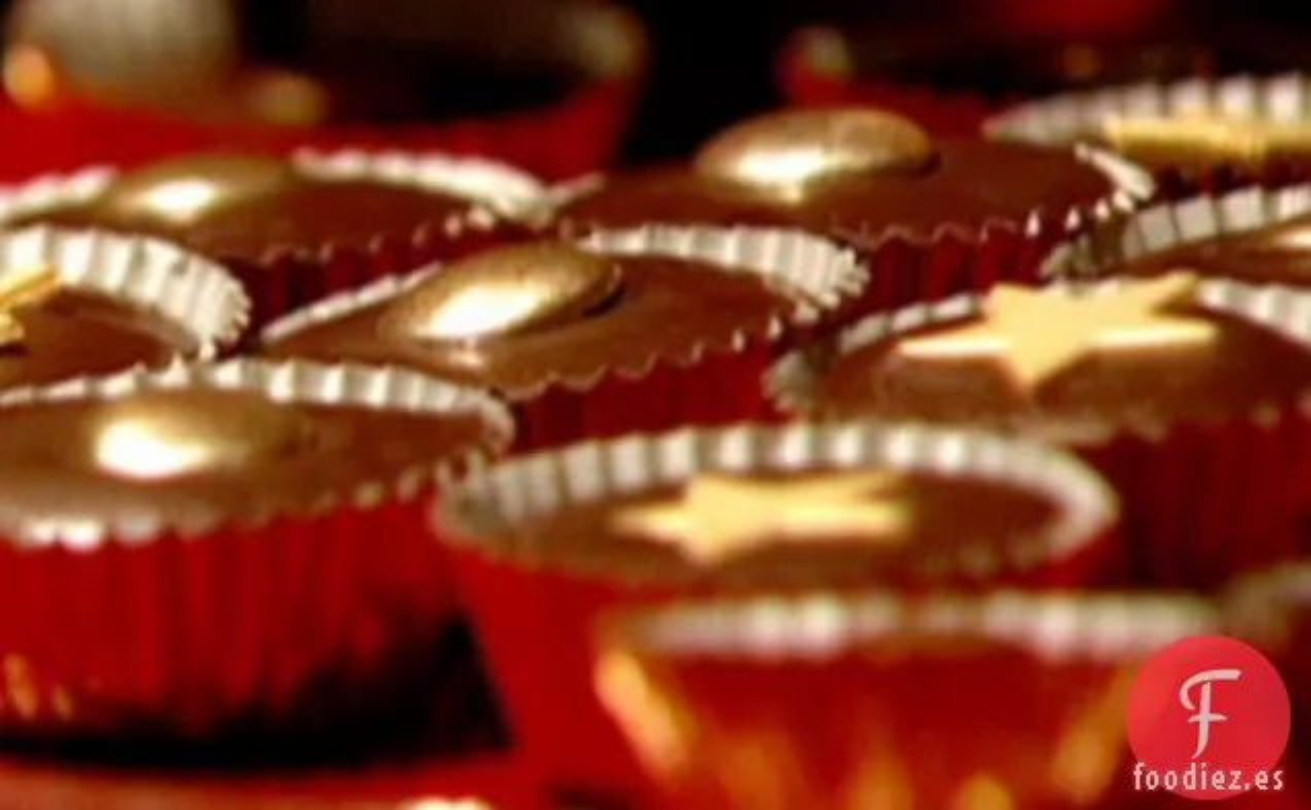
The estimated depth of the dark chocolate top at (782,528) from the camera is 19 centimetres.
Going straight from the star-shaped topping at (1068,326) to the dark chocolate top at (782,528) covers 4 centimetres.
For the chocolate candy at (846,180) versus the star-shaped topping at (1068,326), the deeper object is the chocolate candy.
Measured from the camera, the white paper liner at (784,454) is 20 centimetres away.
The camera sees the spot at (256,545) at a depth of 20 centimetres.
Of the two, the spot at (27,330) and the spot at (759,493), the farther is the spot at (27,330).
